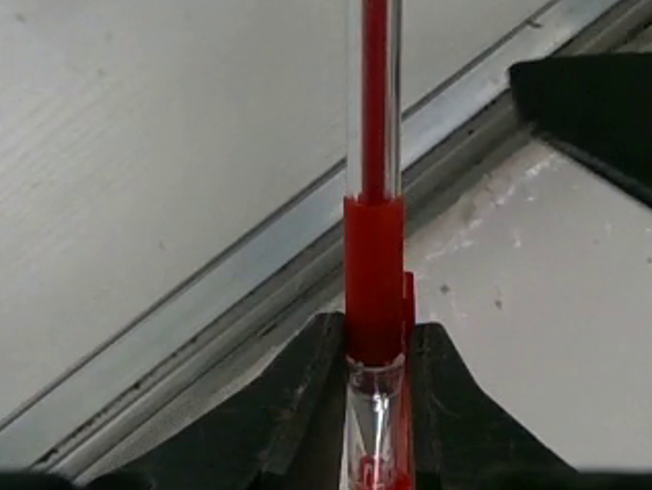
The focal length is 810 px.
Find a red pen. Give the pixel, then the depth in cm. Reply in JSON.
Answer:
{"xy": [377, 44], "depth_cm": 12.4}

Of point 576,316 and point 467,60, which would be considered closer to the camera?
point 467,60

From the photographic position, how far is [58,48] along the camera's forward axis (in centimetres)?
24.7

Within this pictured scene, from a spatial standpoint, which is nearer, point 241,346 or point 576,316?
point 241,346

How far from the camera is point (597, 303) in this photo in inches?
16.38

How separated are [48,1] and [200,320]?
13.2 cm

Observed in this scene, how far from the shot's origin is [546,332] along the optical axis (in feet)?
1.34

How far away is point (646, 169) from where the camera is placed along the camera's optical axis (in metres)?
0.14

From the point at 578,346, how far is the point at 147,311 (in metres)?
0.24

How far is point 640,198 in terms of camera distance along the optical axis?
0.14 meters

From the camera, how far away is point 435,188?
33.9cm

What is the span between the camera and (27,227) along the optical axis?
268 mm

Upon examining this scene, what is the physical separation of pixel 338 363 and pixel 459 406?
0.107 ft

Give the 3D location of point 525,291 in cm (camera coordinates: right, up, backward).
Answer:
(9.8, -2.3, -38.6)

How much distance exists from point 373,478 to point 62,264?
0.16 m

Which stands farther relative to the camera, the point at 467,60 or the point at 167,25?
the point at 467,60

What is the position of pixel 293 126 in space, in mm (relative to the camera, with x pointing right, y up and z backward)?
(-11, 43, -292)

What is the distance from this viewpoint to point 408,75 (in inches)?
11.98
